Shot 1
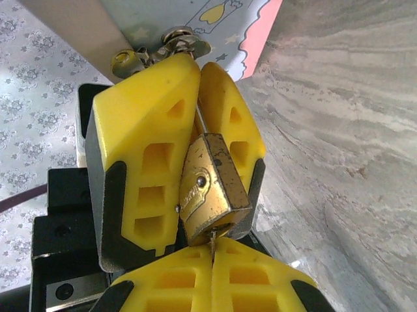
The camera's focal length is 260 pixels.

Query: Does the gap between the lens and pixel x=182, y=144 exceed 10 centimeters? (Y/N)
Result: N.
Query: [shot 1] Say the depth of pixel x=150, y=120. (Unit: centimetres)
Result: About 6.5 centimeters.
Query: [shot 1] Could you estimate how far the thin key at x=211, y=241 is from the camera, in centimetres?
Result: About 7.9 centimeters.
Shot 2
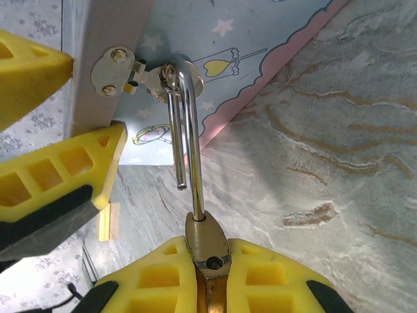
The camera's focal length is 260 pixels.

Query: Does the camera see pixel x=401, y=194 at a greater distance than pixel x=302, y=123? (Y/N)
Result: N.
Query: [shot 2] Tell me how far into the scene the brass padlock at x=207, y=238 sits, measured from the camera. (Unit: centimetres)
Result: About 8.4 centimeters.
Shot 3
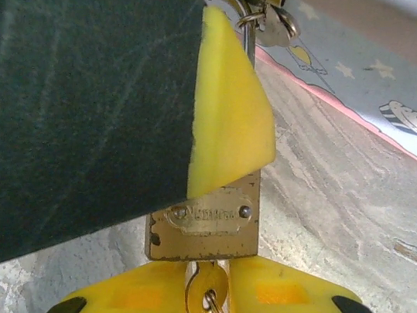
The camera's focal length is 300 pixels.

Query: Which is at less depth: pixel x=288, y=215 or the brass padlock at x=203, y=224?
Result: The brass padlock at x=203, y=224.
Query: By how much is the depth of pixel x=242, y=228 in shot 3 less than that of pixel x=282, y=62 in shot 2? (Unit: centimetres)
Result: 2.5 centimeters.
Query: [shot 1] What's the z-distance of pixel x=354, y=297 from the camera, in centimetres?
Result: About 14.9 centimeters.
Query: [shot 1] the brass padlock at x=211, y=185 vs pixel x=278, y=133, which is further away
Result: Pixel x=278, y=133.
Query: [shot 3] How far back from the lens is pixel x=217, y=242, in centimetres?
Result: About 7.6 centimeters.
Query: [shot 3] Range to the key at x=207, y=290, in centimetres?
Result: About 7.8 centimeters.
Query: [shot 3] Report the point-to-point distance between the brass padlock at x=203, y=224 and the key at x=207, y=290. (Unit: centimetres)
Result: About 1.8 centimeters.
